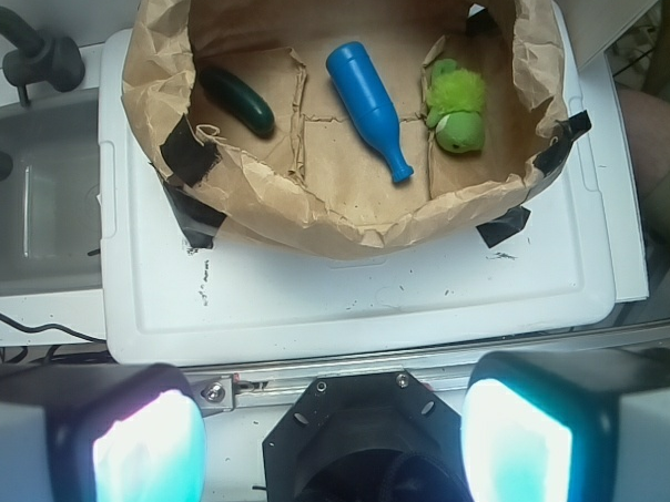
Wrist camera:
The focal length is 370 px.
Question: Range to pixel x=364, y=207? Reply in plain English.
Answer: Estimated at 29.5 cm.

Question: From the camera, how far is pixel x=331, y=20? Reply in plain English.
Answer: Depth: 30.1 cm.

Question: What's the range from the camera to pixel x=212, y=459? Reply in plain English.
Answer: Looks like 27.2 cm.

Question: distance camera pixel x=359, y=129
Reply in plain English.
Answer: I'd say 28.6 cm.

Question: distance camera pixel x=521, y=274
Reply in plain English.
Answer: Looks like 29.2 cm.

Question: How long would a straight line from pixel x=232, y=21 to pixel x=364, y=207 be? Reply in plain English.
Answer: About 18.3 cm.

